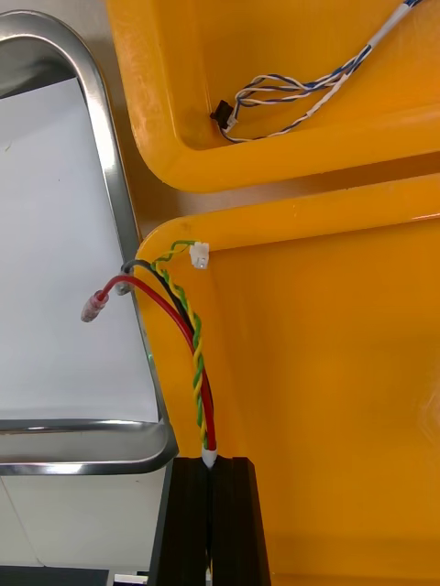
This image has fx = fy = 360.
- Give me the range from the camera to the surface at (283, 98). [inches]
- 6.9 in.
- Looking at this photo, is the surface at (324, 570) farther from the camera than the surface at (145, 27)?
- Yes.
- What's nearer the camera in this picture, the surface at (338, 297) or the surface at (378, 523)?
- The surface at (338, 297).
- So which is further, the surface at (271, 555) or the surface at (25, 298)?
- The surface at (271, 555).
- how far away is the surface at (25, 298) from the surface at (145, 27)
[inches]
- 7.1 in.
